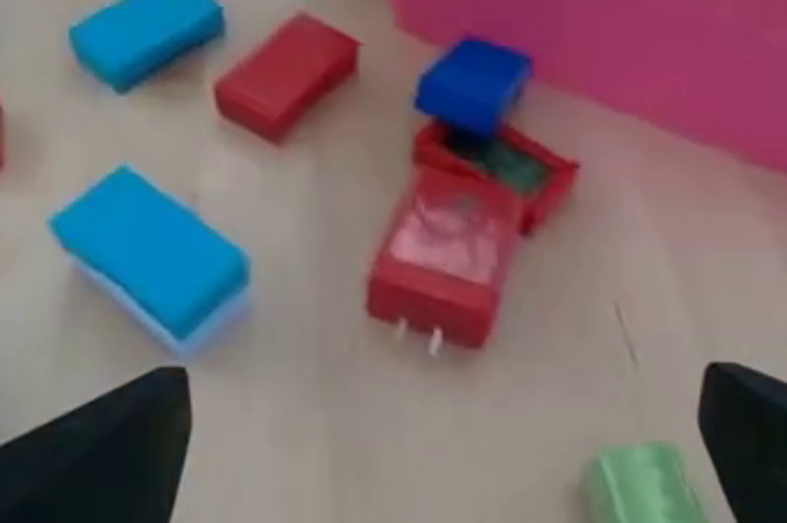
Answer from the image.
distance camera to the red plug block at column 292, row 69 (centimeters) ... 31.9
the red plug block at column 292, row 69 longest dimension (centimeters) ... 6.2
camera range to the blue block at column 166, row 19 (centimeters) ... 33.3
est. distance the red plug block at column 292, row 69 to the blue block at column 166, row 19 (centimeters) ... 6.6
